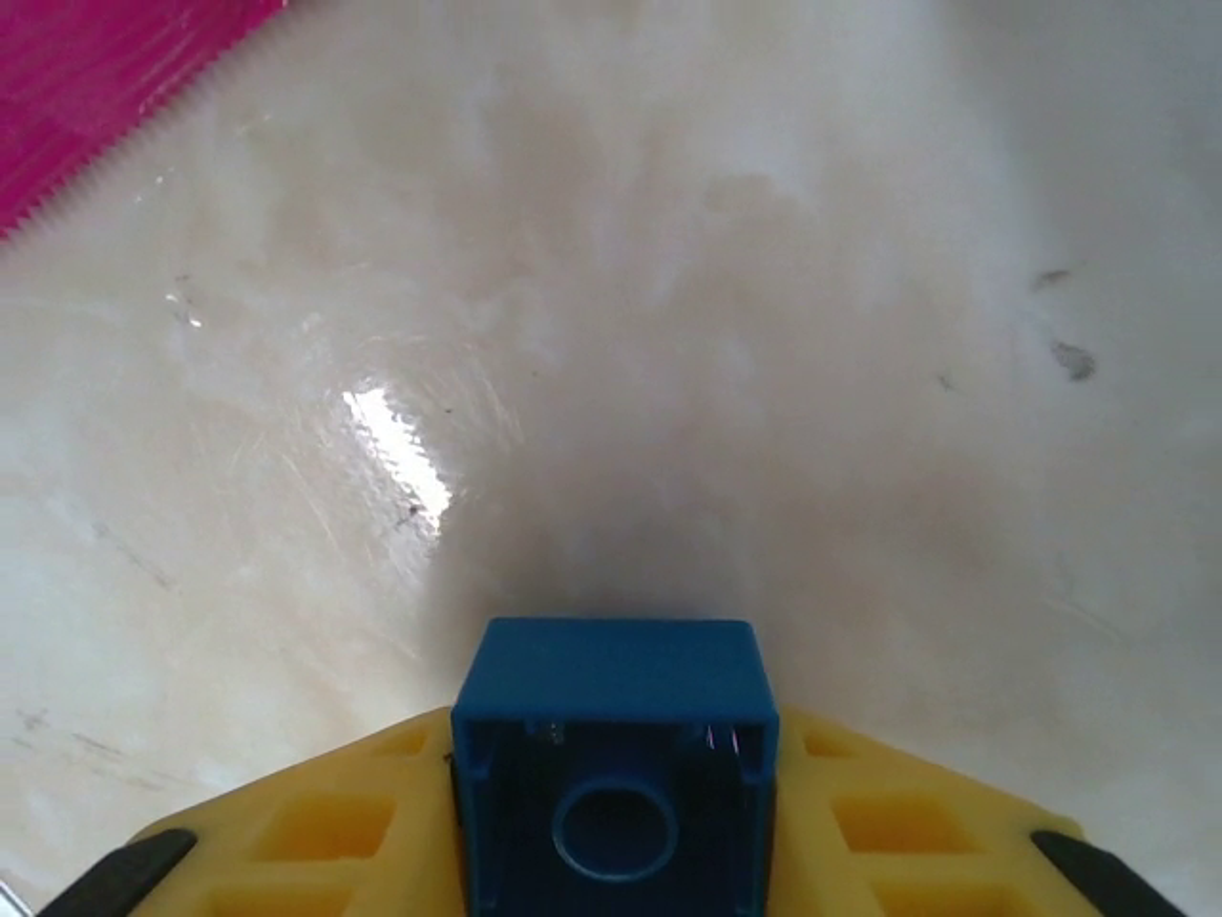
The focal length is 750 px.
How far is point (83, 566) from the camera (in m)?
0.104
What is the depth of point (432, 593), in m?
0.100
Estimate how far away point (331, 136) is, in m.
0.086
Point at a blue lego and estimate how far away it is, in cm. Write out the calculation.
Location: (617, 740)
Opposite edges: (455, 767), (774, 767)
Span in pixels = 774 − 455 = 319 px
Actual span ≈ 3.2 cm
Depth = focal length × actual span / span in pixels = 750 × 3.2 / 319 = 7.5 cm
